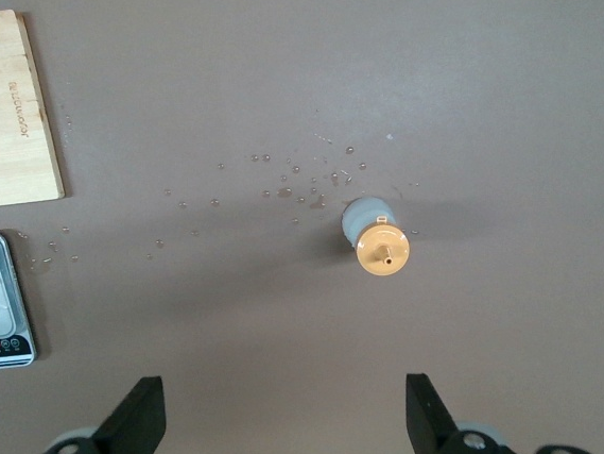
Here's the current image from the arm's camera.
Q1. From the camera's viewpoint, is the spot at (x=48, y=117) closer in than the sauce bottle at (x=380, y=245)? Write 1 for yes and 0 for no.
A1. 0

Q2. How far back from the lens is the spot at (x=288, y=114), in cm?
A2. 54.6 cm

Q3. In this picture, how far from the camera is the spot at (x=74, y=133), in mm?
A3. 566 mm

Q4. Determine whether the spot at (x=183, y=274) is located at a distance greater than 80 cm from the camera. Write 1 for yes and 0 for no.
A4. 0

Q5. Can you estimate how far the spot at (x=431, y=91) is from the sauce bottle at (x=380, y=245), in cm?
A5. 24.6 cm

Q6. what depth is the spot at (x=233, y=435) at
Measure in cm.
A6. 64.3 cm

